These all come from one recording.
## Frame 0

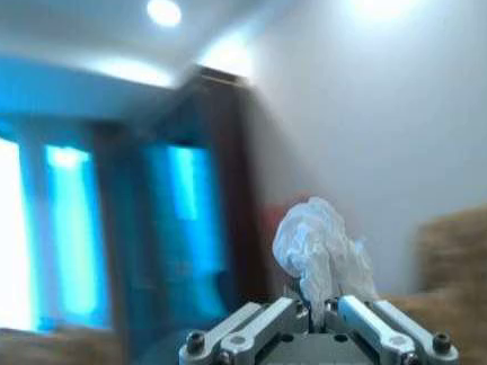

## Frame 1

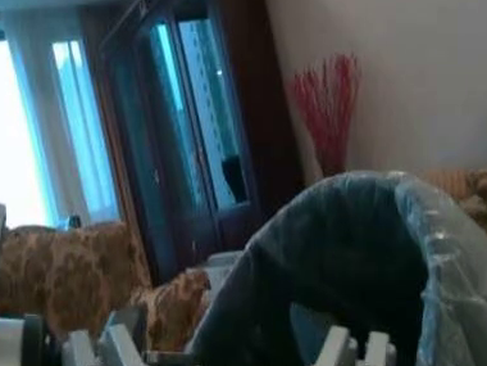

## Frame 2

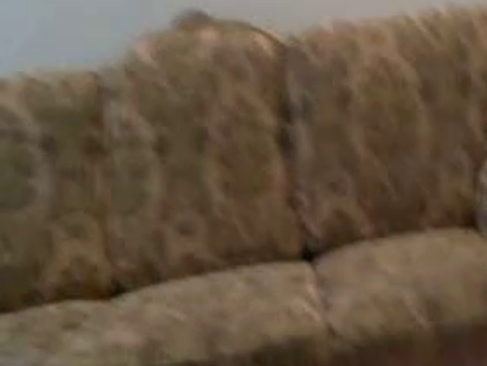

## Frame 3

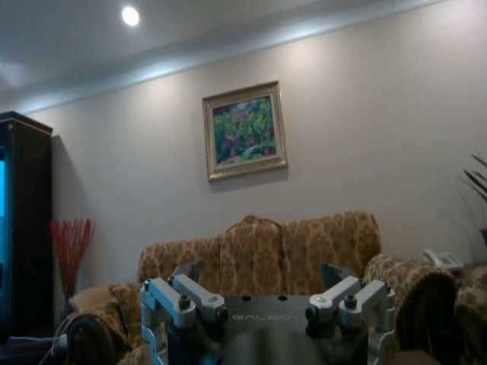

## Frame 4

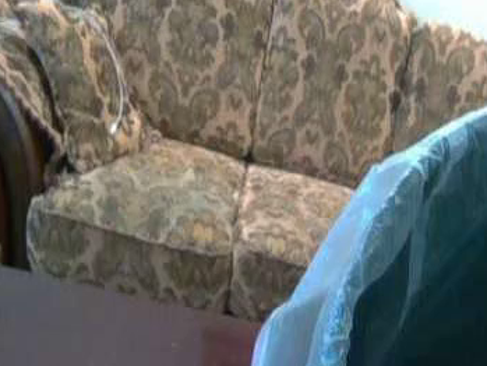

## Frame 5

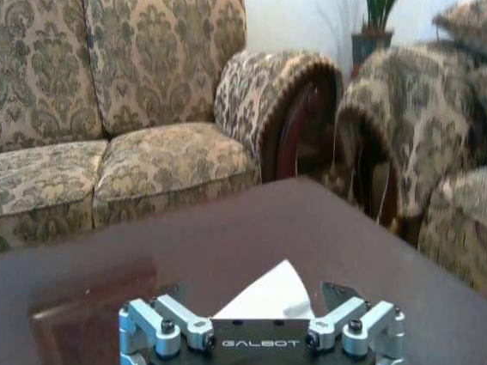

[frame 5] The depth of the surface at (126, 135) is 4.1 ft.
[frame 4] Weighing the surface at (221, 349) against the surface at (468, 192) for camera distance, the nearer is the surface at (468, 192).
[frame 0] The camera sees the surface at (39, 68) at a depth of 9.0 ft.
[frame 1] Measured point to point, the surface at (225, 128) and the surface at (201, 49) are 1.5 ft apart.
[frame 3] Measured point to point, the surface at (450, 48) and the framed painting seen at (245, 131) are 6.5 ft apart.
